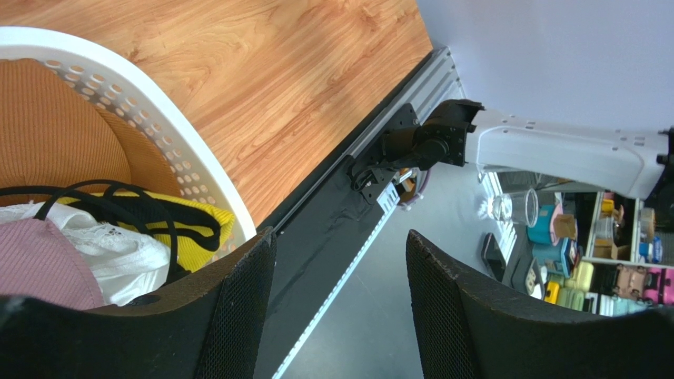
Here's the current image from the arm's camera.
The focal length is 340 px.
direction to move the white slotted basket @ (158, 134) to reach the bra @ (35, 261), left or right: left
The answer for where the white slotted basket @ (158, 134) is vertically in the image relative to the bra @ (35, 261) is up.
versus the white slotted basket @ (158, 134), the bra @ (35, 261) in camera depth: closer
